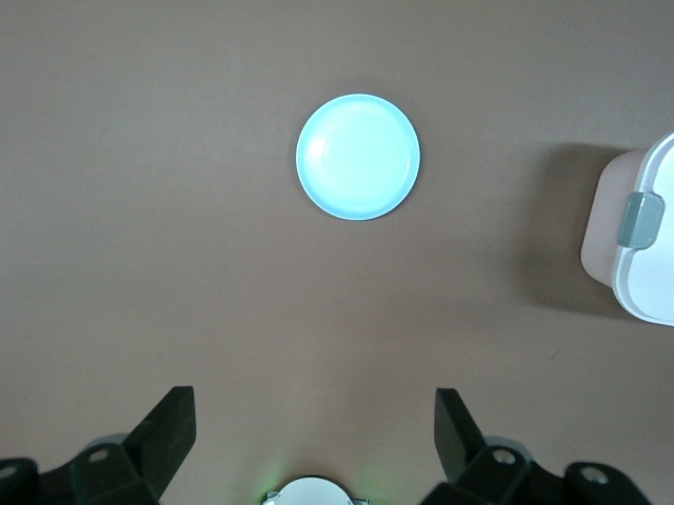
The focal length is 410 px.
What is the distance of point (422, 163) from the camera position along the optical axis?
2.048 feet

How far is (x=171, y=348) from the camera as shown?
27.85 inches

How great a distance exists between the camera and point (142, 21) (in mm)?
613

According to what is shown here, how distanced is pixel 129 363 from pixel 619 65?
0.91 meters

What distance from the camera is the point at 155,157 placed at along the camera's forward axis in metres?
0.65

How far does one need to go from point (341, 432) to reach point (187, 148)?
544 millimetres

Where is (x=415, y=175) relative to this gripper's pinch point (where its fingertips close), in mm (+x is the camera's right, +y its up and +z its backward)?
(123, 185, -449)

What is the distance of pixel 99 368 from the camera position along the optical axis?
0.72 m

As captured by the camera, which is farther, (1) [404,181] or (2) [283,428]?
(2) [283,428]

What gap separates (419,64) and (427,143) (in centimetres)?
11.4

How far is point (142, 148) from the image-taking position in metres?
0.65

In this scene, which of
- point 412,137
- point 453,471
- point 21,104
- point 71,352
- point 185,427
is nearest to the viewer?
point 453,471

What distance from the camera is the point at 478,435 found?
0.385ft

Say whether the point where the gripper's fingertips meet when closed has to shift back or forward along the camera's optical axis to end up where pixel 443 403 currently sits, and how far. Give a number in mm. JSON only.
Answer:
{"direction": "back", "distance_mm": 24}

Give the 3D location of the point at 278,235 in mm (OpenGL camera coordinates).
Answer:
(-99, 35, -659)

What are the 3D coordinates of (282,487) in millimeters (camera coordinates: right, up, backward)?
(-105, -423, -743)

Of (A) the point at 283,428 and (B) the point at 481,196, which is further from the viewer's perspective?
(A) the point at 283,428

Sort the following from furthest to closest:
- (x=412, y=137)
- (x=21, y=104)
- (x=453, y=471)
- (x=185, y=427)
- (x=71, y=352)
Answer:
(x=71, y=352), (x=21, y=104), (x=412, y=137), (x=185, y=427), (x=453, y=471)

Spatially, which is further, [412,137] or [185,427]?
[412,137]

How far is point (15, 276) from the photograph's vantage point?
0.70 m

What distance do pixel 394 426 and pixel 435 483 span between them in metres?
0.13

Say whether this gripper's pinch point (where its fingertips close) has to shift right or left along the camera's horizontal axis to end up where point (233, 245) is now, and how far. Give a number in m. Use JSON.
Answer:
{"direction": "left", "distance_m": 0.164}

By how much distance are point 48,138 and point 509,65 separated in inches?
28.57

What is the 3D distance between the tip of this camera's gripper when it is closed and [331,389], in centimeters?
56.2

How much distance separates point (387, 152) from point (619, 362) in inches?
20.08

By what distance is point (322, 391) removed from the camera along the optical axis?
703 millimetres

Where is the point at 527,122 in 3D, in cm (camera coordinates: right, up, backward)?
(27.8, 20.0, -60.3)
